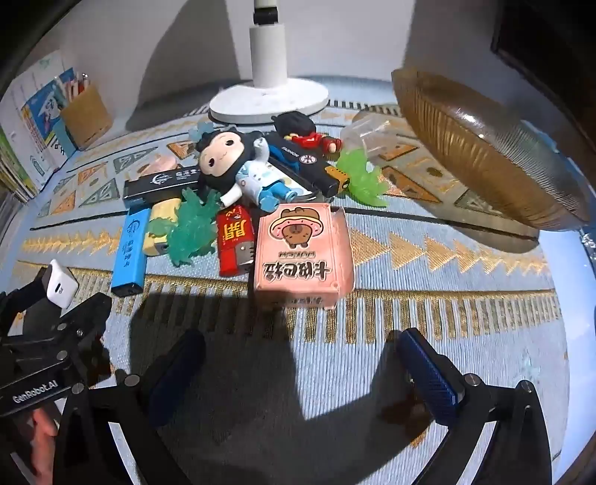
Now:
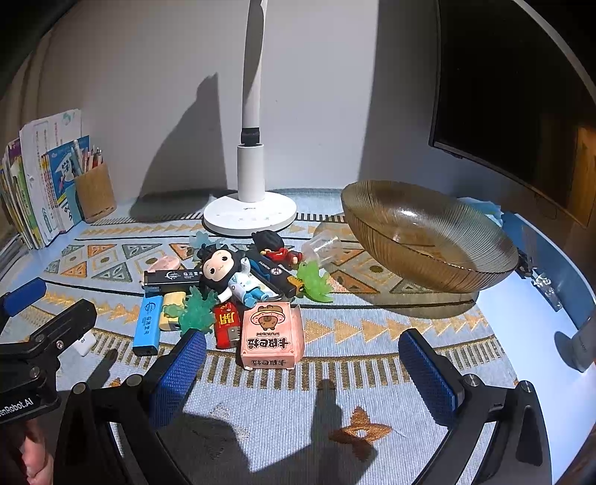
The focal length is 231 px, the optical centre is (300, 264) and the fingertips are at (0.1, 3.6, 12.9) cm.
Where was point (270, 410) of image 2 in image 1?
[299, 375]
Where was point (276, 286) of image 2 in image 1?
[309, 180]
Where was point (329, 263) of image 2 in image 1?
[376, 156]
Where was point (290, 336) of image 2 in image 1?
[331, 259]
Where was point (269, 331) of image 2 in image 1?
[299, 249]
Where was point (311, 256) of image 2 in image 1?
[353, 144]
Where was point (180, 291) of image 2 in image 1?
[172, 198]
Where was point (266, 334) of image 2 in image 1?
[294, 255]
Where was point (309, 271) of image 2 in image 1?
[353, 162]
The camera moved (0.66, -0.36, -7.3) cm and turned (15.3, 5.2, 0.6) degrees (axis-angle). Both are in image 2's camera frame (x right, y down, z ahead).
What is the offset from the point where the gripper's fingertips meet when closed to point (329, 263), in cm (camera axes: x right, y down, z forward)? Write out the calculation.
Same point in image 1: (376, 156)
Lens distortion: too large to triangulate
Depth: about 28.4 cm
Right of the camera = (x - centre x) * depth / focal length = (329 - 300) * 28.4 / 231 = 3.6 cm
Down from the camera = (y - centre y) * depth / focal length = (263 - 264) * 28.4 / 231 = -0.1 cm
From the fingertips = (right, down, depth) - fingertips = (3.6, -0.1, 28.4) - (0.1, 3.6, 12.9) = (3.5, -3.7, 15.5) cm
Would the fingertips close on that exact spot? no
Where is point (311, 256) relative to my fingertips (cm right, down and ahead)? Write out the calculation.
Same point in image 1: (353, 144)
Lens distortion: too large to triangulate
Depth: about 26.1 cm
Right of the camera = (x - centre x) * depth / focal length = (311 - 300) * 26.1 / 231 = 1.2 cm
Down from the camera = (y - centre y) * depth / focal length = (256 - 264) * 26.1 / 231 = -0.9 cm
From the fingertips = (right, down, depth) - fingertips = (1.2, -0.9, 26.1) - (0.1, 3.6, 12.9) = (1.1, -4.5, 13.2) cm
Would the fingertips close on that exact spot? no
